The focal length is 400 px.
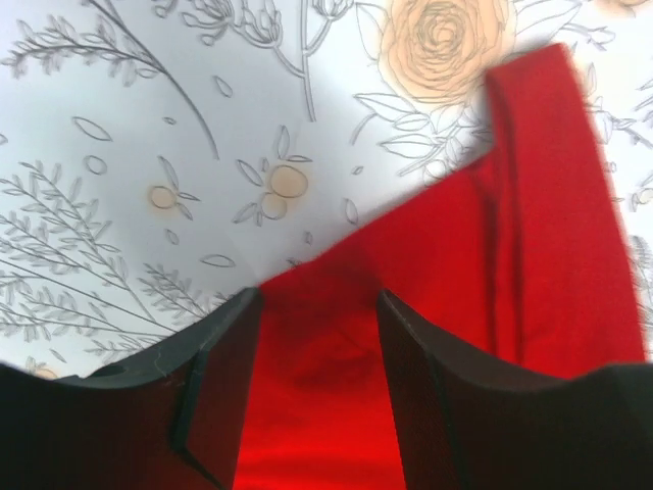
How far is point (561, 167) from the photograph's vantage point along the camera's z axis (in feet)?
0.440

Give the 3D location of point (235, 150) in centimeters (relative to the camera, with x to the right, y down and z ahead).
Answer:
(-2.7, -3.2, 12.8)

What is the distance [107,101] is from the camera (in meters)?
0.119

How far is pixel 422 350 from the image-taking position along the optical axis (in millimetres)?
86

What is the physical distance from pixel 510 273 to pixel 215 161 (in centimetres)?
11.3

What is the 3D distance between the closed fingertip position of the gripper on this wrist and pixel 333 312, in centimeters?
1.0

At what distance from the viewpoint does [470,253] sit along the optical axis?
0.480ft

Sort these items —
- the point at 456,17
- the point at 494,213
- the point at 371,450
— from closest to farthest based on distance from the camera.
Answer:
the point at 456,17 → the point at 494,213 → the point at 371,450

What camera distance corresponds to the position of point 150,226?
0.451 ft

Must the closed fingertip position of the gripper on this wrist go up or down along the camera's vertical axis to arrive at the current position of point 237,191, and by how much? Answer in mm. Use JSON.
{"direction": "up", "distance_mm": 37}

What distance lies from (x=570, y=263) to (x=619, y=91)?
6.0 cm

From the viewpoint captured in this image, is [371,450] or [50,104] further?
[371,450]

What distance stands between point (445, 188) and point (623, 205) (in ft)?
0.230

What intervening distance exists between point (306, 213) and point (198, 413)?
78mm

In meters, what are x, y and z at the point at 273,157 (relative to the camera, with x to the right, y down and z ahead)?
(-0.014, -0.030, 0.130)

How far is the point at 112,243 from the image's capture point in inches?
5.48

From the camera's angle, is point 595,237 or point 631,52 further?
point 595,237

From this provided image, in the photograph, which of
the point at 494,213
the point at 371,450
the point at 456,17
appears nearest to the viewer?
the point at 456,17

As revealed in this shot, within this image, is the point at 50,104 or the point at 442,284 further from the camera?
the point at 442,284

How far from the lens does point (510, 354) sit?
0.529 feet

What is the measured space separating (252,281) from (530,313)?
10.7 centimetres

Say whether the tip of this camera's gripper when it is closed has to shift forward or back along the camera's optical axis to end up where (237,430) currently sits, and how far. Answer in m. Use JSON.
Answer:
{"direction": "back", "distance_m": 0.035}

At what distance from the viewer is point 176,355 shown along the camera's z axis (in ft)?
0.272

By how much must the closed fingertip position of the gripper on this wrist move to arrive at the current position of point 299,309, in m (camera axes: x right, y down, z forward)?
(-0.006, 0.005, 0.004)

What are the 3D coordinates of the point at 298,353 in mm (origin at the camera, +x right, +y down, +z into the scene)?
(-8, 42, 161)

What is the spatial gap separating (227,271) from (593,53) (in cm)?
14.0

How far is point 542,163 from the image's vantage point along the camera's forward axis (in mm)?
133
